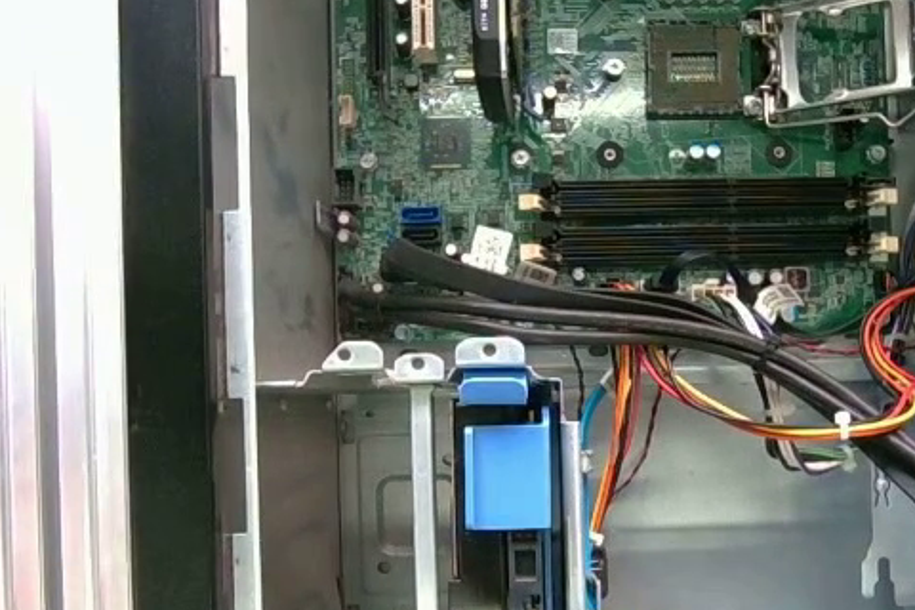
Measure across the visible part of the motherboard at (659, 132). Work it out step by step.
Real size ~ 24.3 cm
Endpoints: (334, 132), (889, 132)
Size in pixels = 889 - 334 = 555 px
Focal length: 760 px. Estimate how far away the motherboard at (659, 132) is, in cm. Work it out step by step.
Depth = focal length * real size / size in pixels = 760 * 24.3 / 555 = 33.3 cm
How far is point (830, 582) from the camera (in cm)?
34.8
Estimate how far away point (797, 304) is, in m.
0.315
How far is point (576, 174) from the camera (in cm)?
32.7
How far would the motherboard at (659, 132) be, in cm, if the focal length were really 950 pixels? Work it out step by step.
Depth = focal length * real size / size in pixels = 950 * 24.3 / 555 = 41.6 cm
